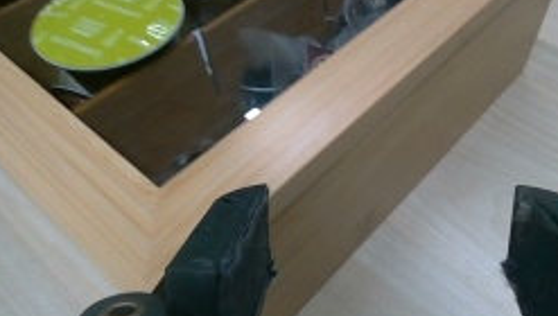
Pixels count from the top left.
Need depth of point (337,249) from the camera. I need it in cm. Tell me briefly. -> Point (337,249) is at a depth of 19 centimetres.
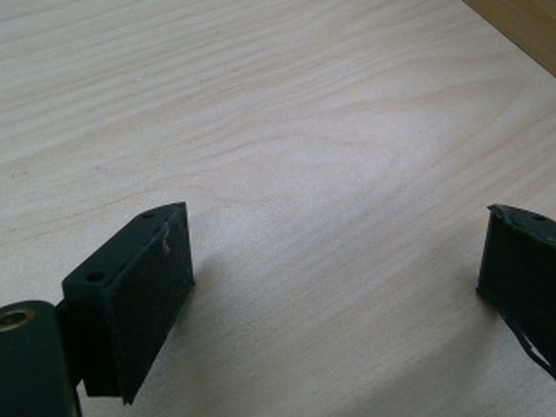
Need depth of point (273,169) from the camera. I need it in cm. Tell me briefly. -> Point (273,169) is at a depth of 12 centimetres.
